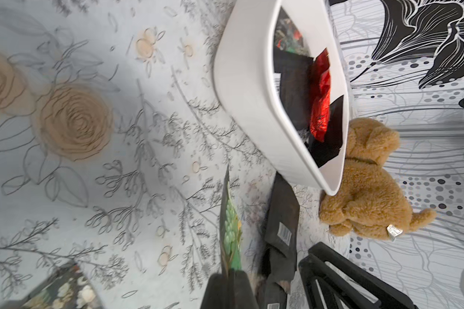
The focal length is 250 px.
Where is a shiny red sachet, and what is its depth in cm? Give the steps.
Location: (319, 76)
Opposite edges: (320, 54), (320, 141)
Apparent size = 141 − 54 = 87 px
Real size ≈ 10.2 cm
Depth = focal length × real size ÷ apparent size = 250 × 10.2 ÷ 87 = 29.3 cm
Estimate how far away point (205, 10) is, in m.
0.218
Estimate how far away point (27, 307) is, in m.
0.118
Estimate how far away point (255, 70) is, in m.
0.184
